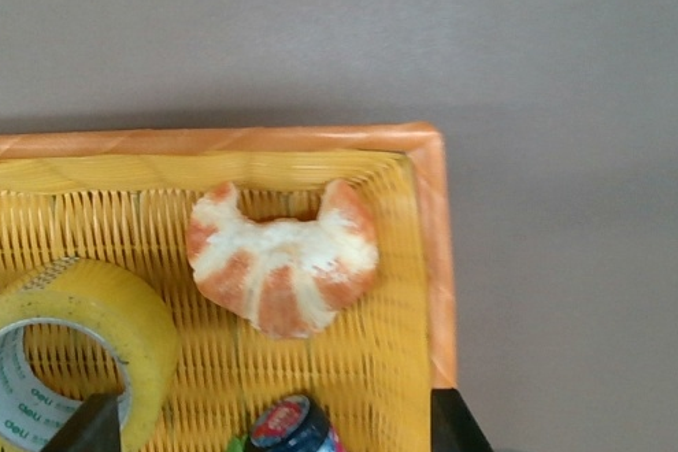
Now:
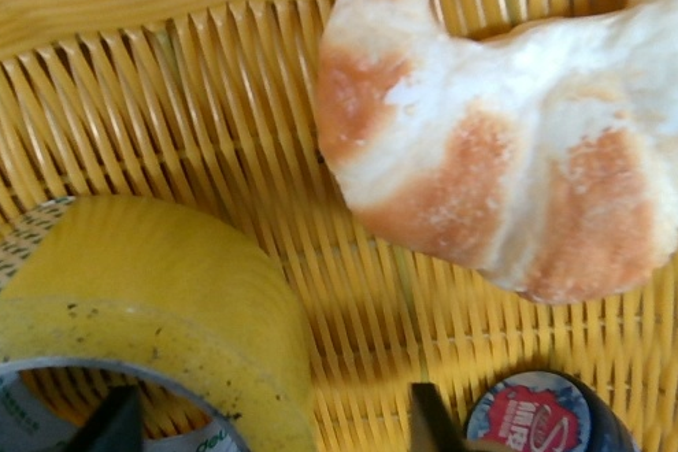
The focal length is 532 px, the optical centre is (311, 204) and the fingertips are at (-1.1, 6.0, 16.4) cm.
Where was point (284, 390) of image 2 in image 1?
[149, 354]
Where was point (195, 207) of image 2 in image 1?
[134, 273]
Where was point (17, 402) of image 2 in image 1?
[19, 360]
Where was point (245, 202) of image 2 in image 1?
[159, 275]
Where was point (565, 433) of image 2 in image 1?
[293, 419]
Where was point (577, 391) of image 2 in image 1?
[308, 402]
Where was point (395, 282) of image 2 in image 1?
[228, 333]
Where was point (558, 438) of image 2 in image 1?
[289, 422]
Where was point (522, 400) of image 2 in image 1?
[284, 407]
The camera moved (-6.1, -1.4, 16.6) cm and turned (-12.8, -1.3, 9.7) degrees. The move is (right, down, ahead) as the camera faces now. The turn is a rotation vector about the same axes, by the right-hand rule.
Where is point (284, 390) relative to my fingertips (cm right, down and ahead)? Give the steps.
Same point in image 1: (149, 354)
Lens distortion: small
Without the rotation = (149, 354) rotated by (12.8, 1.3, -9.7) degrees = (185, 254)
Parallax in y = 254 - 390 = -136 px
Pixels from centre = 254 - 204 = 50 px
Depth = (focal length · move down - pixels from centre · move ahead) / parallax = (532 · (-1.4) - 50 · 16.6) / (-136) = (-744.8 - 830) / (-136) = -1574.8 / (-136) = 11.6 cm
Right of the camera = (x - centre x) · depth / focal length = (284 - 311) · 11.6 / 532 = -0.6 cm
Down from the camera = (y - centre y) · depth / focal length = (390 - 204) · 11.6 / 532 = 4.1 cm
Offset = (right, down, depth) - fingertips = (-0.6, 4.1, 11.6) - (-1.1, 6.0, 16.4) = (0.5, -1.9, -4.8) cm
Between the fingers? no
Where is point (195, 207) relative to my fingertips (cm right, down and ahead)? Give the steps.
Same point in image 1: (134, 273)
Lens distortion: small
Without the rotation = (134, 273) rotated by (12.8, 1.3, -9.7) degrees = (153, 182)
Parallax in x = 153 - 195 = -42 px
Pixels from centre = 153 - 311 = -158 px
Depth = (focal length · move right - pixels from centre · move ahead) / parallax = (532 · (-6.1) - (-158) · 16.6) / (-42) = (-3245.2 - (-2622.8)) / (-42) = -622.4 / (-42) = 14.8 cm
Right of the camera = (x - centre x) · depth / focal length = (195 - 311) · 14.8 / 532 = -3.2 cm
Down from the camera = (y - centre y) · depth / focal length = (207 - 204) · 14.8 / 532 = 0.1 cm
Offset = (right, down, depth) - fingertips = (-3.2, 0.1, 14.8) - (-1.1, 6.0, 16.4) = (-2.1, -5.9, -1.6) cm
Between the fingers? no
